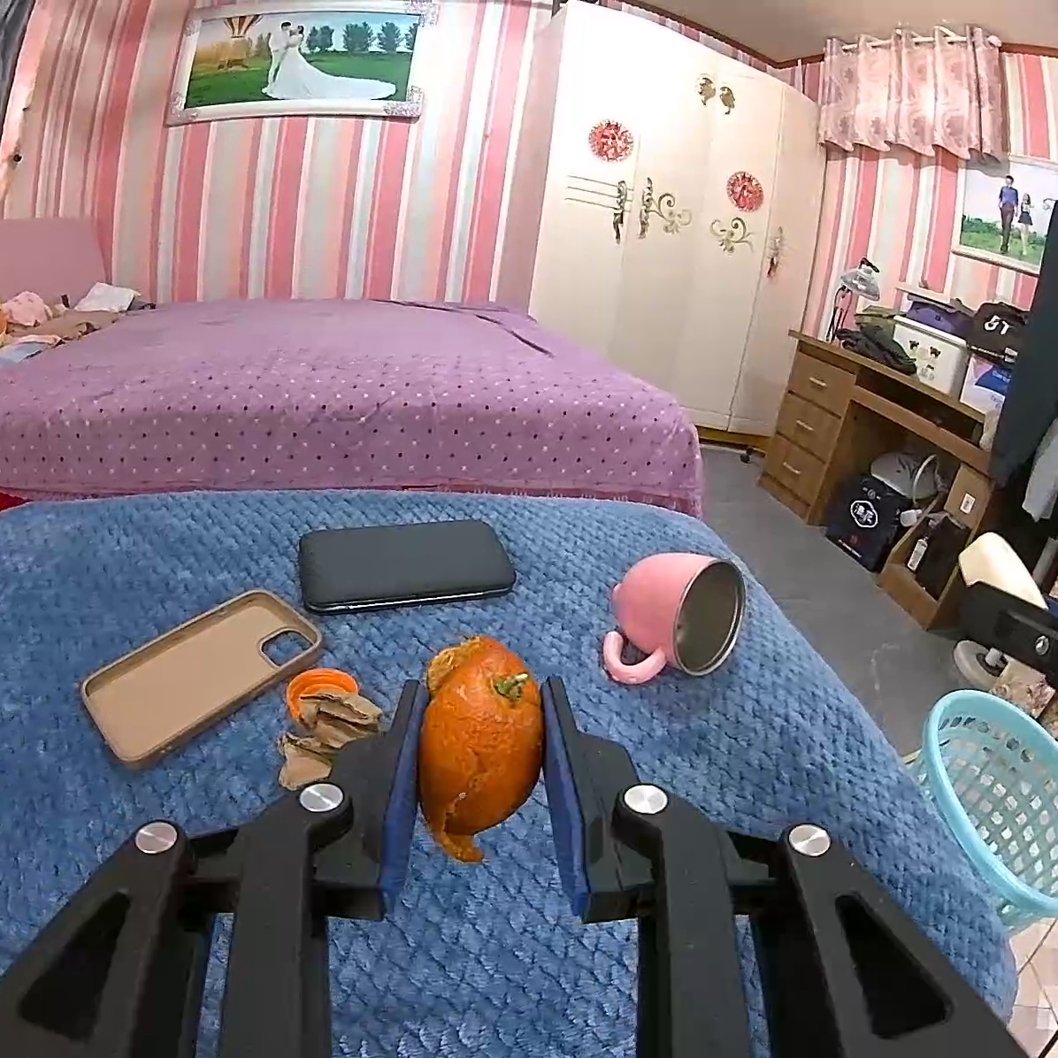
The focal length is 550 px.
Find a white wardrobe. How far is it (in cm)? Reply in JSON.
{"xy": [668, 222], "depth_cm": 205.0}
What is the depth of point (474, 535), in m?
0.430
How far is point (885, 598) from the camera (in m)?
1.519
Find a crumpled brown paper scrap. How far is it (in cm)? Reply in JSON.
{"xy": [327, 731], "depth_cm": 24.4}
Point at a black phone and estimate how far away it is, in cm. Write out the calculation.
Location: (407, 564)
Edges: (298, 574), (511, 558)
Apparent size = sqrt((511 - 298)**2 + (574 - 558)**2) = 214 px
Real size ~ 15.7 cm
Depth = focal length * real size / apparent size = 550 * 15.7 / 214 = 40.4 cm
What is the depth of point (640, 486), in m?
1.117
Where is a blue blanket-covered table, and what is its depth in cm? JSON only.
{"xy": [40, 797], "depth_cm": 19.1}
